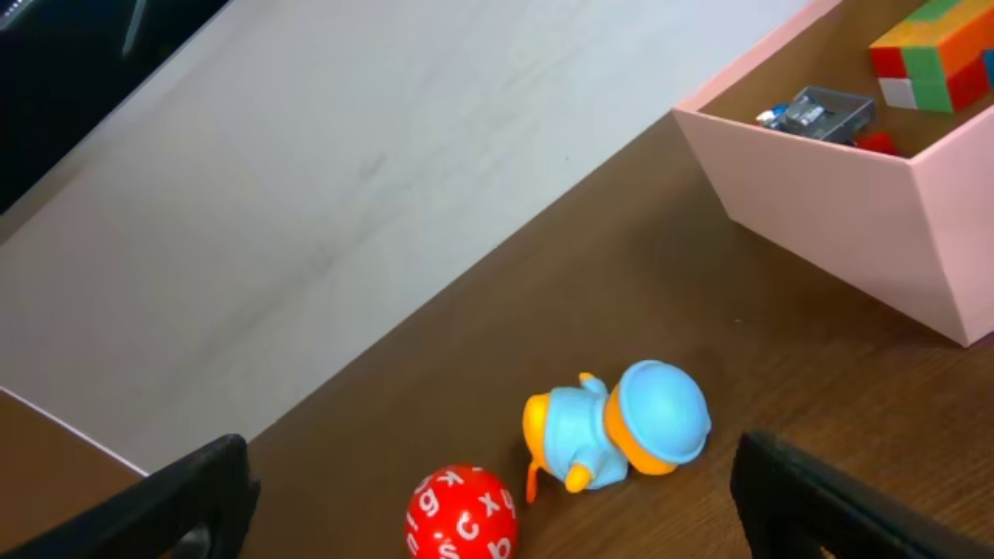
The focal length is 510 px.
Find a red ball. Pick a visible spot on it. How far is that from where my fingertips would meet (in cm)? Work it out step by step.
Where the fingertips would meet: pixel (493, 459), depth: about 9.5 cm
Red ball: pixel (460, 511), depth: about 26.5 cm
Ahead = object depth - fingertip depth = 26.5 - 9.5 = 17.0 cm
Right of the fingertips: about -1.9 cm
Down from the fingertips: about 8.8 cm
Straight-line distance = sqrt(ahead^2 + right^2 + down^2) = sqrt(17.0^2 + (-1.9)^2 + 8.8^2) = 19.2 cm
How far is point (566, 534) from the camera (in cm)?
28.1
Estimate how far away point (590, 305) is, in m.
0.425
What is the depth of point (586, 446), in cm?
27.5
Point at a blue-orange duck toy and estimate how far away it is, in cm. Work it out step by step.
Location: (595, 429)
Edges: (527, 444), (705, 406)
Span in the image = sqrt((705 - 527)^2 + (444 - 406)^2) = 182 px
Physical span: about 10.1 cm
Depth = focal length * physical span / span in the image = 510 * 10.1 / 182 = 28.3 cm
